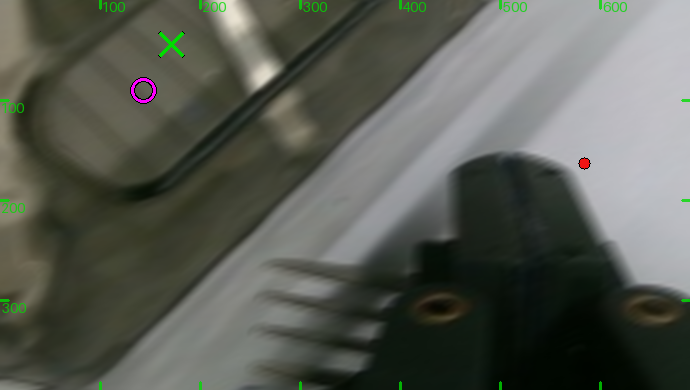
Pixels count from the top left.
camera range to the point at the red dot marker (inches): 5.0
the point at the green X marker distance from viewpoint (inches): 6.3
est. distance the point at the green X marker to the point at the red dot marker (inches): 4.0
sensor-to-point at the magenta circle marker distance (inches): 6.2
